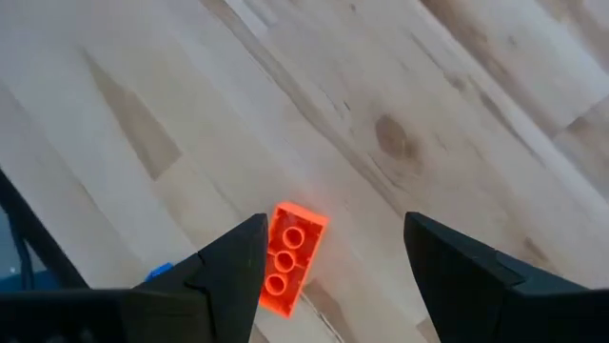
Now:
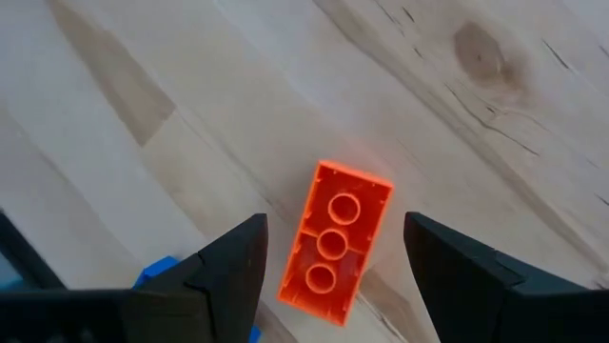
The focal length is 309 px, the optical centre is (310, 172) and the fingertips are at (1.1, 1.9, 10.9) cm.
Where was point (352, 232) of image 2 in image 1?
[298, 254]
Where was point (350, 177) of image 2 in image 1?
[297, 217]
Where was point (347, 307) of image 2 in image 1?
[292, 305]
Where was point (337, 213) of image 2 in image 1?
[288, 240]
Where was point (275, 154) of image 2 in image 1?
[250, 193]
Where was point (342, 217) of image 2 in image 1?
[291, 243]
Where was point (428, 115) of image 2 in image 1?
[356, 174]
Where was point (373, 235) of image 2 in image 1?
[311, 257]
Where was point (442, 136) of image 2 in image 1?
[364, 189]
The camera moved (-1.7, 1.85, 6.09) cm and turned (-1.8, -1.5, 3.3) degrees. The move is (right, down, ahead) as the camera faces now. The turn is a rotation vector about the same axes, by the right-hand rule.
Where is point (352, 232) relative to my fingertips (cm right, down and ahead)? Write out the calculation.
Match in image 1: (298, 254)
Lens distortion: small
Corrected for the turn = (298, 254) rotated by (1.8, 1.5, -3.3) degrees = (311, 244)
Shift in x = 311 - 352 = -41 px
Pixels from centre = 311 - 310 = 1 px
Depth = (focal length × move right - pixels from centre × move ahead) / shift = (309 × (-1.7) - 1 × 6.09) / (-41) = (-525.3 - 6.09) / (-41) = -531.39 / (-41) = 13.0 cm
Right of the camera = (x - centre x) × depth / focal length = (352 - 310) × 13.0 / 309 = 1.8 cm
Down from the camera = (y - centre y) × depth / focal length = (232 - 172) × 13.0 / 309 = 2.5 cm
From the fingertips = (right, down, depth) - fingertips = (1.8, 2.5, 13.0) - (1.1, 1.9, 10.9) = (0.7, 0.6, 2.1) cm
Would closing now pinch that exact spot? no
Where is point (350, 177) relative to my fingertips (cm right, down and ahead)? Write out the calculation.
Match in image 1: (297, 217)
Lens distortion: small
Corrected for the turn = (297, 217) rotated by (1.8, 1.5, -3.3) degrees = (307, 208)
Shift in x = 307 - 350 = -43 px
Pixels from centre = 307 - 310 = -3 px
Depth = (focal length × move right - pixels from centre × move ahead) / shift = (309 × (-1.7) - (-3) × 6.09) / (-43) = (-525.3 - (-18.27)) / (-43) = -507.03 / (-43) = 11.8 cm
Right of the camera = (x - centre x) × depth / focal length = (350 - 310) × 11.8 / 309 = 1.5 cm
Down from the camera = (y - centre y) × depth / focal length = (177 - 172) × 11.8 / 309 = 0.2 cm
From the fingertips = (right, down, depth) - fingertips = (1.5, 0.2, 11.8) - (1.1, 1.9, 10.9) = (0.4, -1.7, 0.9) cm
Would closing now pinch that exact spot? maybe
